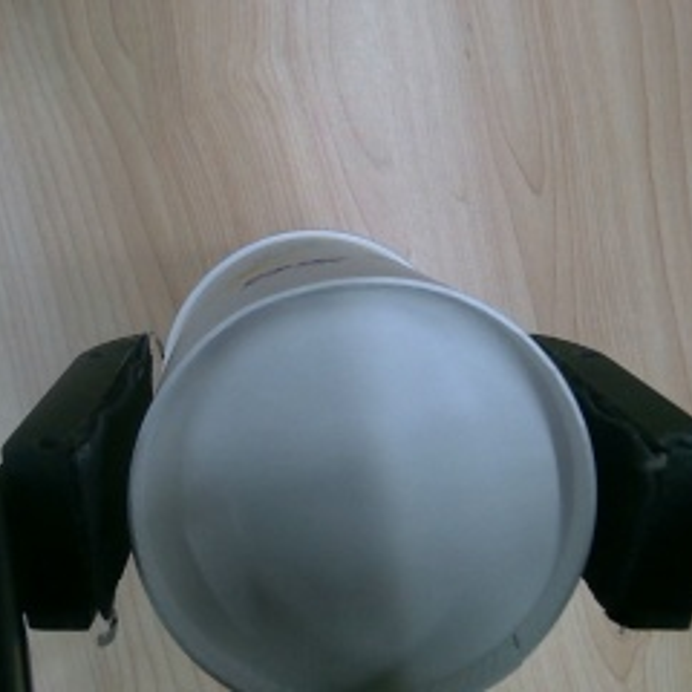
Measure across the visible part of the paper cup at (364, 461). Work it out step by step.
True size ≈ 5.4 cm
Opposite edges: (134, 461), (592, 461)
Size in the image = 592 − 134 = 458 px
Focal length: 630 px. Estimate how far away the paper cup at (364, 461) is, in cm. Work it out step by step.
Depth = focal length × true size / size in the image = 630 × 5.4 / 458 = 7.4 cm
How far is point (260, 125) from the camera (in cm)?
25.9
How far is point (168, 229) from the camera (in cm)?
26.3
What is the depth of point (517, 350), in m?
0.07
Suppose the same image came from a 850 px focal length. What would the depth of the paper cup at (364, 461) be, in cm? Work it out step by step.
Depth = focal length × true size / size in the image = 850 × 5.4 / 458 = 10.0 cm
